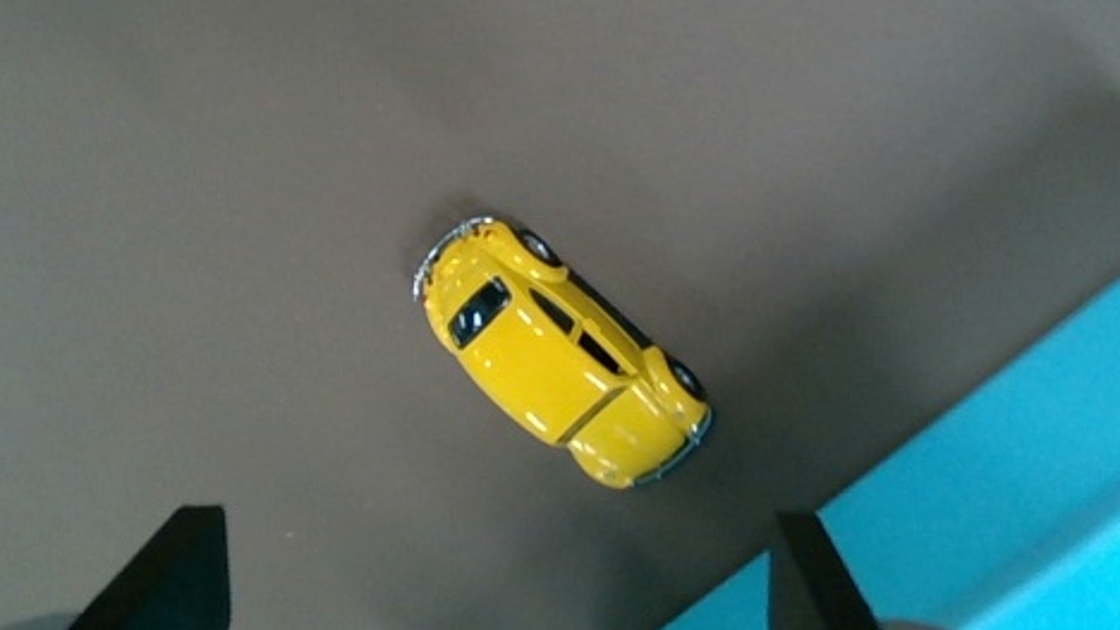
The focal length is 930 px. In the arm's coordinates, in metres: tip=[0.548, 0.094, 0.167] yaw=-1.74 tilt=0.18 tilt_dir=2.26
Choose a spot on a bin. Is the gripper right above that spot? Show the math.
Bin: pixel (1042, 482)
Going straight down, the gripper lands at: (587, 245)
Gap right in the image ≈ 0.131 m
Gap up in the image ≈ -0.041 m
Image right, in the arm's axes = (cos(yaw), sin(yaw)) = (cos(-1.74), sin(-1.74)) = (-0.168, -0.986)
Image up, in the arm's axes = (-sin(yaw), cos(yaw)) = (0.986, -0.168)
Move = gap right · image right + gap up · image up = 0.131 · (-0.168, -0.986) + (-0.041) · (0.986, -0.168) = (-0.062, -0.122) m
Target = tip + move = (0.548, 0.094) + (-0.062, -0.122) = (0.486, -0.028) m
Length of the move = √((-0.062)² + (-0.122)²) = 0.137 m
Lined up (within 0.02 m)? 0.137 ≥ 0.02, so no
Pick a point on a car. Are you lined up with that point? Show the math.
Car: pixel (563, 384)
Going straight down, the gripper lands at: (587, 245)
Gap right in the image ≈ -0.006 m
Gap up in the image ≈ -0.038 m
Image right, in the arm's axes = (cos(yaw), sin(yaw)) = (cos(-1.74), sin(-1.74)) = (-0.168, -0.986)
Image up, in the arm's axes = (-sin(yaw), cos(yaw)) = (0.986, -0.168)
Move = gap right · image right + gap up · image up = -0.006 · (-0.168, -0.986) + (-0.038) · (0.986, -0.168) = (-0.036, 0.012) m
Target = tip + move = (0.548, 0.094) + (-0.036, 0.012) = (0.512, 0.106) m
Length of the move = √((-0.036)² + 0.012²) = 0.038 m
Lined up (within 0.02 m)? 0.038 ≥ 0.02, so no
